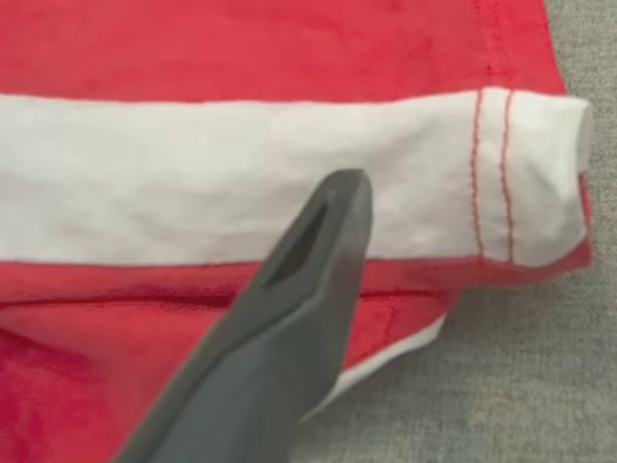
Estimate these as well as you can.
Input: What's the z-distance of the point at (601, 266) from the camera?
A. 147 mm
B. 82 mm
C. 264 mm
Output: A
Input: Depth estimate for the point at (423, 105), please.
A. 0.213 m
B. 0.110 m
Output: B
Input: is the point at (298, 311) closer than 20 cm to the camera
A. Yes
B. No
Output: A
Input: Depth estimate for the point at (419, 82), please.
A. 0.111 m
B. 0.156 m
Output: B
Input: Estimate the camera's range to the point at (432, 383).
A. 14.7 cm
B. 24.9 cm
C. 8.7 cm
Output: A
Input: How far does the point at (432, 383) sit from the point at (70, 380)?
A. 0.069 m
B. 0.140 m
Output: A
